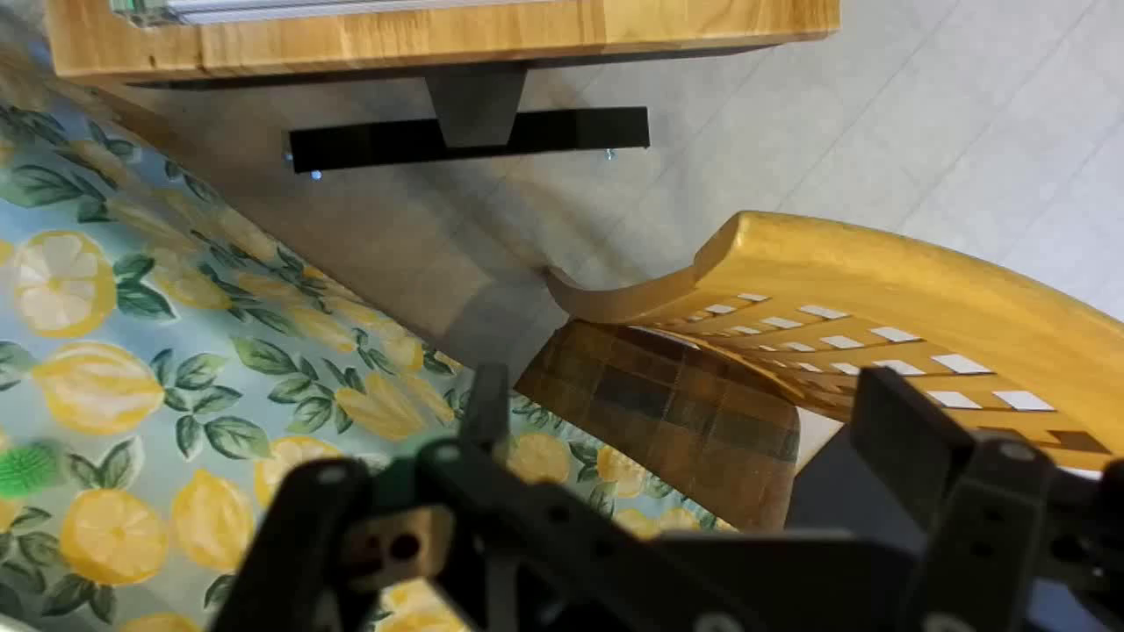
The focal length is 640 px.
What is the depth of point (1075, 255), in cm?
142.9
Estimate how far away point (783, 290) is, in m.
0.414
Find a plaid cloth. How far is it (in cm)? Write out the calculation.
Position in the image: (661, 398)
Opposite edges: (556, 332), (792, 479)
Size in pixels = √((792 - 556)² + (479 - 332)²) = 278 px
Actual size ≈ 40.4 cm
Distance = focal length × actual size / size in pixels = 640 × 40.4 / 278 = 93.0 cm
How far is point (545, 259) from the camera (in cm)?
129.1
